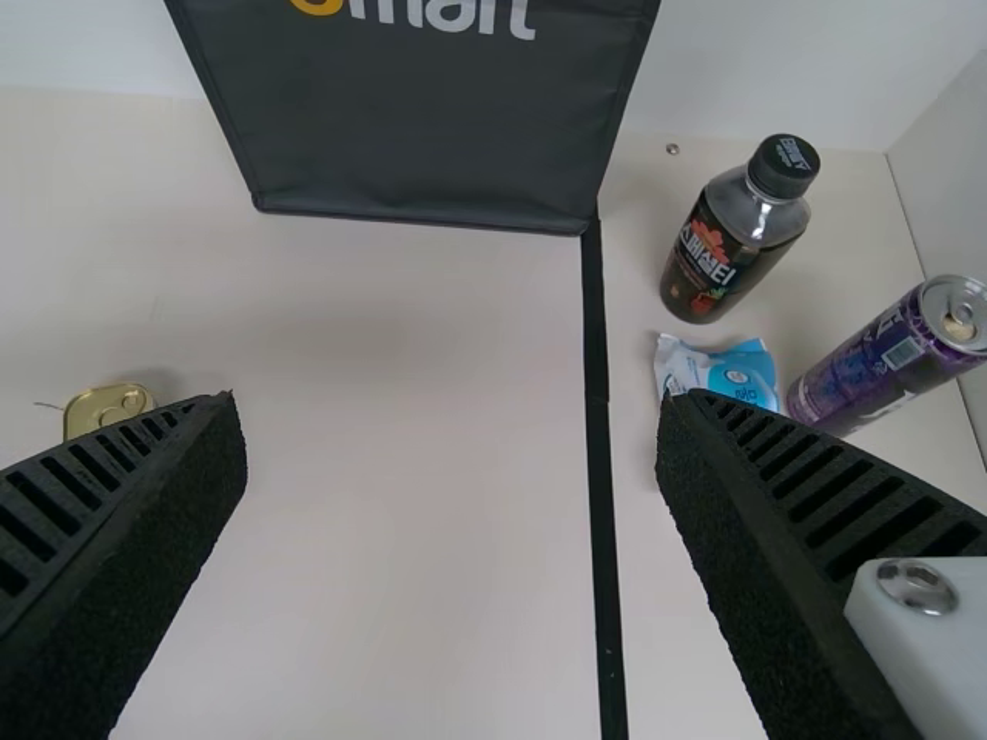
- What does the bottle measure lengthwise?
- 16.5cm
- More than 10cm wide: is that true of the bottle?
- no
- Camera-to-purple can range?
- 37.9cm
